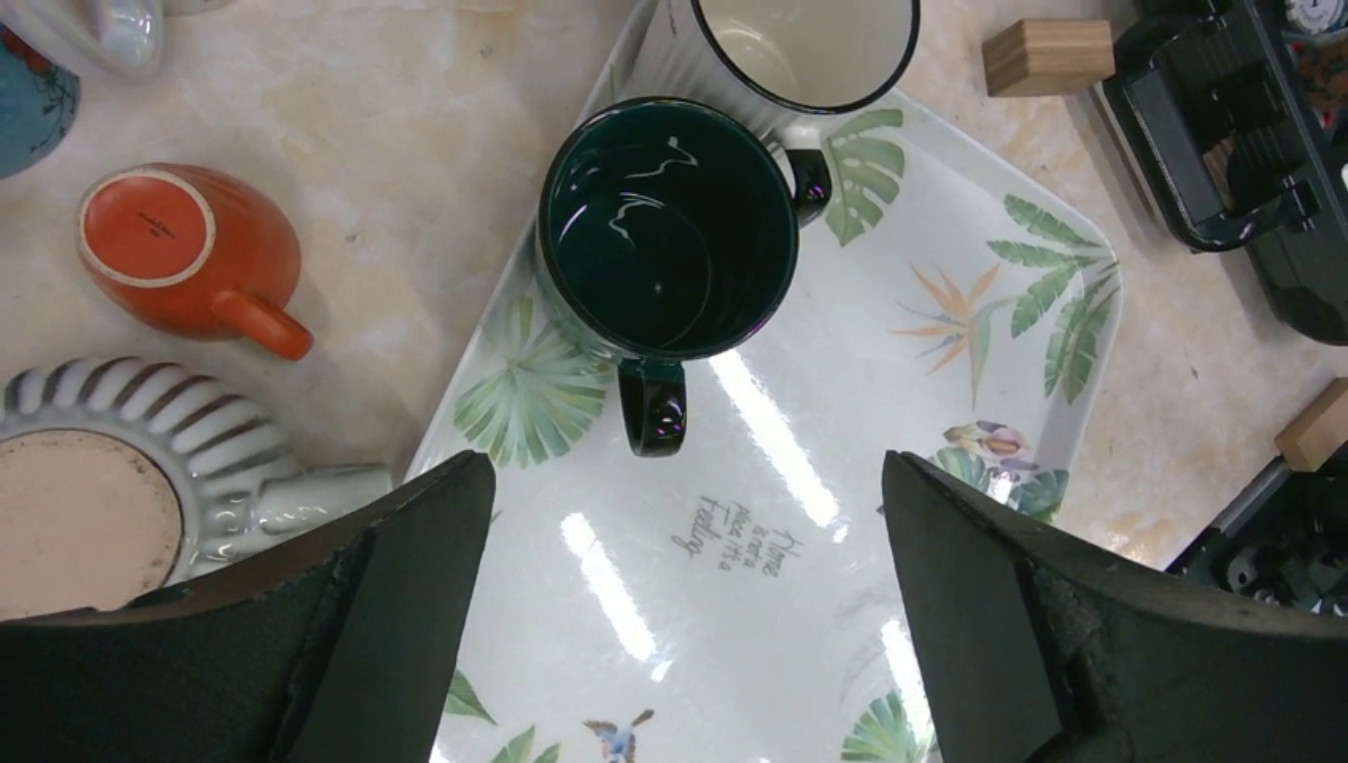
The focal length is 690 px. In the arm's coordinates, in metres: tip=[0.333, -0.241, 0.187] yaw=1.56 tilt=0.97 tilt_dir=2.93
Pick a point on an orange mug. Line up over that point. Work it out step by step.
Orange mug: at (189, 242)
Going straight down, the gripper lands at: (582, 449)
Gap right in the image ≈ -0.136 m
Gap up in the image ≈ 0.069 m
Image right, in the arm's axes = (cos(yaw), sin(yaw)) = (cos(1.56), sin(1.56)) = (0.011, 1.000)
Image up, in the arm's axes = (-sin(yaw), cos(yaw)) = (-1.000, 0.011)
Move = gap right × image right + gap up × image up = -0.136 × (0.011, 1.000) + 0.069 × (-1.000, 0.011) = (-0.070, -0.135) m
New position = tip + move = (0.333, -0.241) + (-0.070, -0.135) = (0.263, -0.376) m
Length of the move = √((-0.070)² + (-0.135)²) = 0.152 m
Lined up to begin with (within 0.02 m)? 0.152 ≥ 0.02, so no
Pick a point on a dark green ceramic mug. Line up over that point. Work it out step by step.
Dark green ceramic mug: at (671, 210)
Going straight down, the gripper lands at: (582, 449)
Gap right in the image ≈ 0.036 m
Gap up in the image ≈ 0.105 m
Image right, in the arm's axes = (cos(yaw), sin(yaw)) = (cos(1.56), sin(1.56)) = (0.011, 1.000)
Image up, in the arm's axes = (-sin(yaw), cos(yaw)) = (-1.000, 0.011)
Move = gap right × image right + gap up × image up = 0.036 × (0.011, 1.000) + 0.105 × (-1.000, 0.011) = (-0.105, 0.037) m
New position = tip + move = (0.333, -0.241) + (-0.105, 0.037) = (0.228, -0.204) m
Length of the move = √((-0.105)² + 0.037²) = 0.111 m
Lined up to begin with (within 0.02 m)? 0.111 ≥ 0.02, so no
